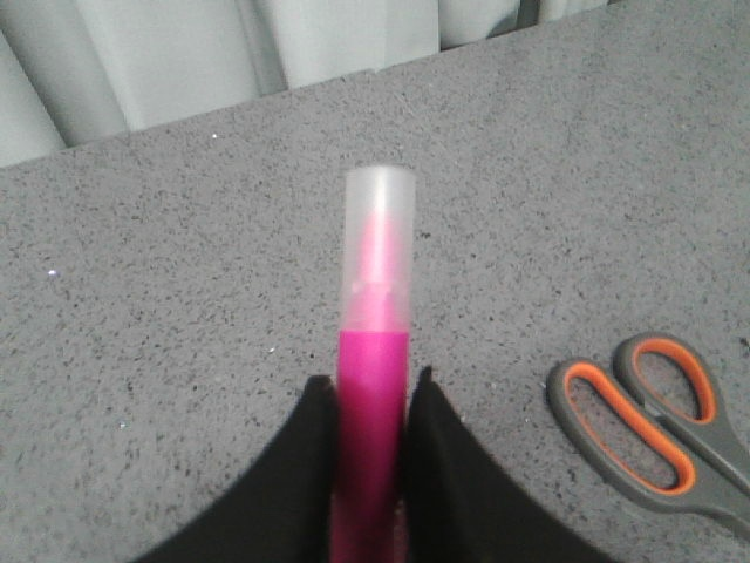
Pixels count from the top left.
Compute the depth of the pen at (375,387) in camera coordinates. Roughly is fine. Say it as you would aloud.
Four inches
